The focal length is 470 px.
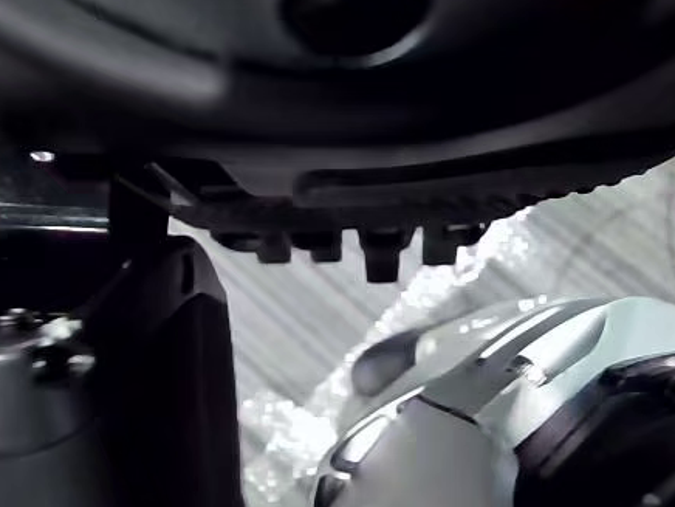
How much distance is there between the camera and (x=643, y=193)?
59.2 cm

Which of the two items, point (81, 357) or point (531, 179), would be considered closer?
point (81, 357)

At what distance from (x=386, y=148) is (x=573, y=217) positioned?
603 mm

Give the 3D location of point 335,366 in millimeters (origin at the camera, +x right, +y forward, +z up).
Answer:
(-3, 608, -150)

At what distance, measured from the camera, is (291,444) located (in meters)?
0.60

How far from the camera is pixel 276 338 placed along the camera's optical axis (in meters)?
0.60

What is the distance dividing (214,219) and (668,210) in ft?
2.17

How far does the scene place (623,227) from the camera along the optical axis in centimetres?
59.0

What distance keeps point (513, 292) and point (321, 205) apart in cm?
55.2

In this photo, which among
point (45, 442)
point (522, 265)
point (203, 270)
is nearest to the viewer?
point (45, 442)

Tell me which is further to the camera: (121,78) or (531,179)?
(531,179)

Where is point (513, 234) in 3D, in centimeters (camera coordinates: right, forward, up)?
(21.0, 58.6, 2.0)

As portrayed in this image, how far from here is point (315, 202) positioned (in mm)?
73

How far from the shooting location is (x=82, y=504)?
0.04 m

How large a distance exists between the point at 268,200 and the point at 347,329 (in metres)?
0.55

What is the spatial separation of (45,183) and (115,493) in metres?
0.04

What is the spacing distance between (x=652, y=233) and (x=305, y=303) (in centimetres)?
42.6

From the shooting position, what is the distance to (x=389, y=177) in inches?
2.50

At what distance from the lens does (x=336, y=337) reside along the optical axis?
61.0cm

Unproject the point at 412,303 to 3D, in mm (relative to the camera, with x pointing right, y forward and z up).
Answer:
(88, 558, -60)

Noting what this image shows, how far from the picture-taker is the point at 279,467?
0.60m

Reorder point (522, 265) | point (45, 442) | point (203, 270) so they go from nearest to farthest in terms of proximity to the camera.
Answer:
point (45, 442) < point (203, 270) < point (522, 265)

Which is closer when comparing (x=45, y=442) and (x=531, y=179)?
(x=45, y=442)
